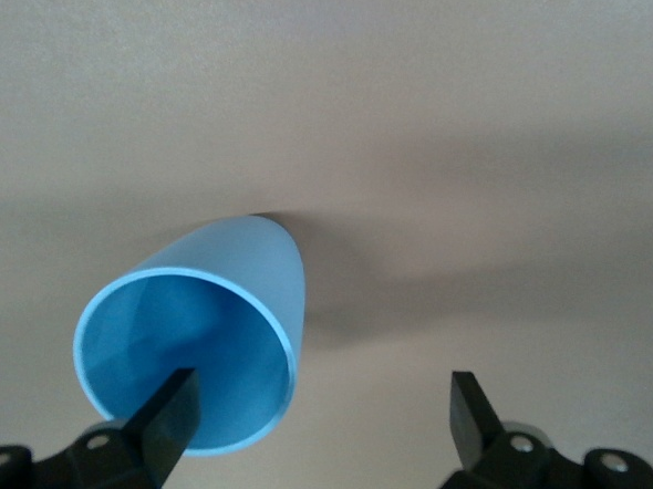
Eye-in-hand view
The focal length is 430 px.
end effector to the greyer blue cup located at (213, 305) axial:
7 centimetres
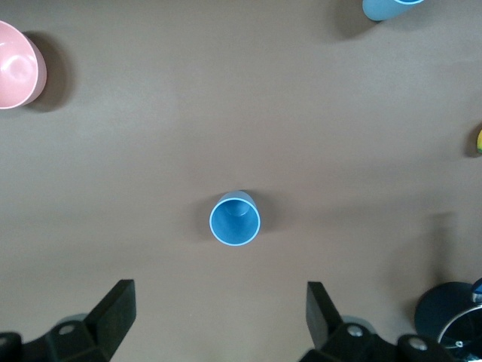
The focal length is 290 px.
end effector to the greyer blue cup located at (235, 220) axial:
36 centimetres
